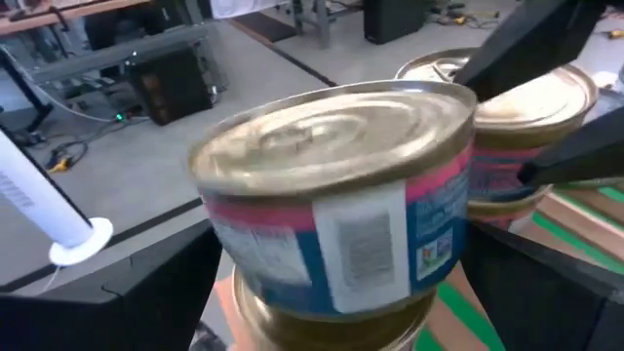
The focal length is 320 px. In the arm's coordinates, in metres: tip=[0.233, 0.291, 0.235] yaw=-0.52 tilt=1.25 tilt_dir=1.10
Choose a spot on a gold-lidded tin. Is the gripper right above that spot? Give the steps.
Gold-lidded tin: pixel (335, 195)
Where the gripper would land: (343, 233)
Error right in the picture ≈ 0.000 m
Error up in the picture ≈ -0.023 m, after correcting for the viewing angle (in raw pixels, the point is above the landing spot)
Picture right, in the arm's axes = (cos(yaw), sin(yaw)) = (cos(-0.52), sin(-0.52)) = (0.868, -0.497)
Picture up, in the arm's axes = (-sin(yaw), cos(yaw)) = (0.497, 0.868)
Move = error right × picture right + error up × picture up = 0.000 × (0.868, -0.497) + (-0.023) × (0.497, 0.868) = (-0.011, -0.020) m
Target = tip + move = (0.233, 0.291) + (-0.011, -0.020) = (0.222, 0.271) m
Length of the move = √((-0.011)² + (-0.020)²) = 0.023 m
Lined up (within 0.02 m)? 0.023 ≥ 0.02, so no
